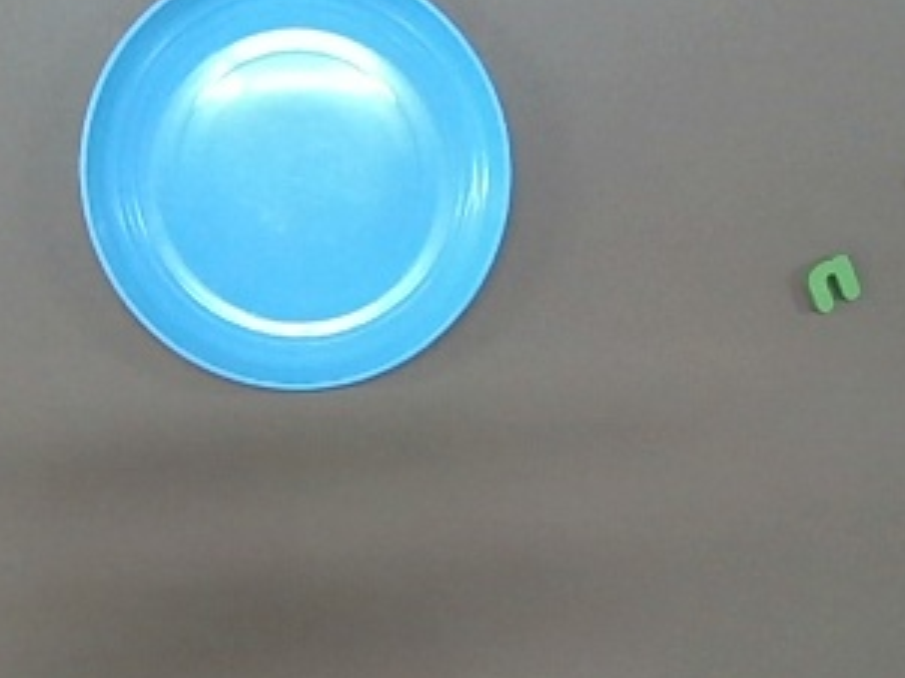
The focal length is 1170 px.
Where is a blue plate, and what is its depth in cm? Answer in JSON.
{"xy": [298, 166], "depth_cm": 54.8}
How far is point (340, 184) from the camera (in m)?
0.55
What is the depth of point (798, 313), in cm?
58.1
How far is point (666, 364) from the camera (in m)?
0.58
